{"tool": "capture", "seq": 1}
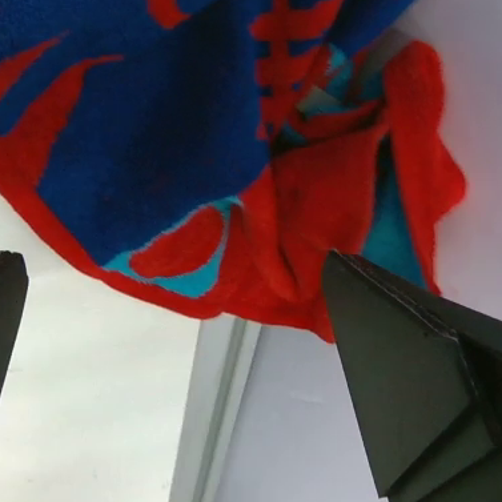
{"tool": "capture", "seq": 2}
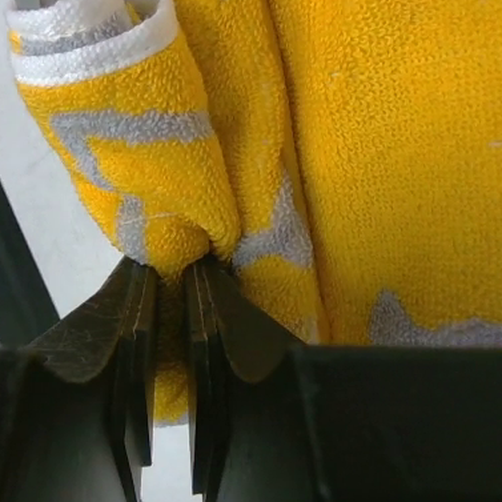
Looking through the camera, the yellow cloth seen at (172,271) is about 0.119 metres away.
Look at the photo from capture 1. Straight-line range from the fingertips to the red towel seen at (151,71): 0.059 metres.
